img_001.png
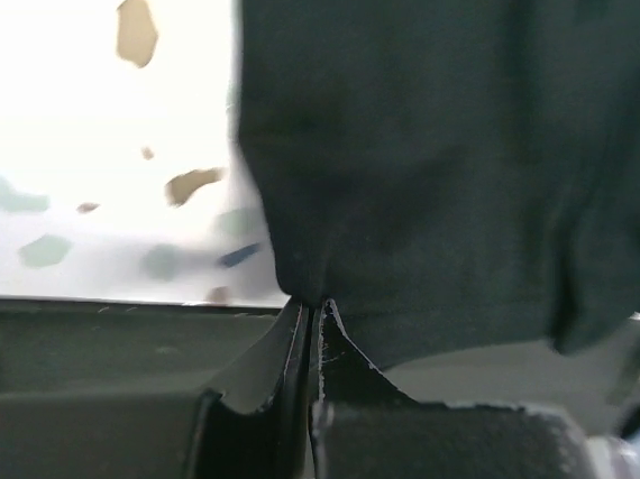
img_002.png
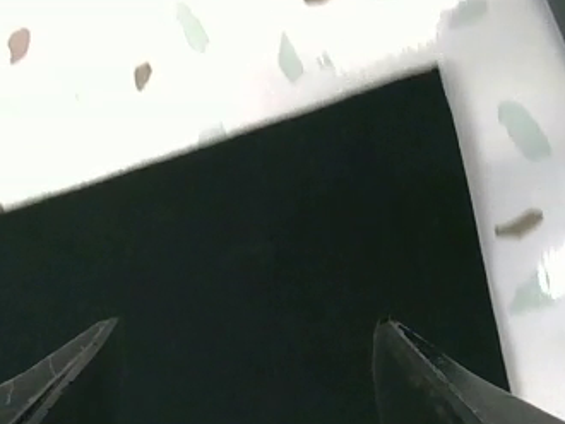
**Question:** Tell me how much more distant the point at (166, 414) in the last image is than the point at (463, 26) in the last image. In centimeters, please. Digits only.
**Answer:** 5.8

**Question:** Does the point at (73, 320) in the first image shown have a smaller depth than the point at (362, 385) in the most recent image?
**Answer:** yes

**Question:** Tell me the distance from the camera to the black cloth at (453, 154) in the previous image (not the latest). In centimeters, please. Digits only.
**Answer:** 17.6

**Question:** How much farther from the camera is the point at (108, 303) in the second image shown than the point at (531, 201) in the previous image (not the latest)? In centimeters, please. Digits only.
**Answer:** 4.8

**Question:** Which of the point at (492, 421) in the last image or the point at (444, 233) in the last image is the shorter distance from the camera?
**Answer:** point at (492, 421) in the last image

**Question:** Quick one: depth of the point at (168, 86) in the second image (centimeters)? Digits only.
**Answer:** 22.2

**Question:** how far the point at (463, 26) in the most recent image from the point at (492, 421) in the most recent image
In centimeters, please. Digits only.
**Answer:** 13.6

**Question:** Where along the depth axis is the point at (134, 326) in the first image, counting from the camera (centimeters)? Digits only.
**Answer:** 16.4

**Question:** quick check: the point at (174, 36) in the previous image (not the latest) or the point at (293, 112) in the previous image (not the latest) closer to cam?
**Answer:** point at (174, 36) in the previous image (not the latest)

